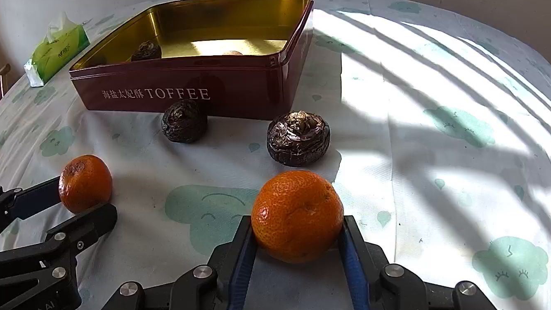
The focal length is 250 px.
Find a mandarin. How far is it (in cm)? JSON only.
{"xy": [298, 215], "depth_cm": 9.9}
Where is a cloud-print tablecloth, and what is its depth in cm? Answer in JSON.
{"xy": [464, 168], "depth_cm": 15.0}
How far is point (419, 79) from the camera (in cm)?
22.0
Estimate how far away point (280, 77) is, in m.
0.158
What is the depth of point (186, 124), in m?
0.157
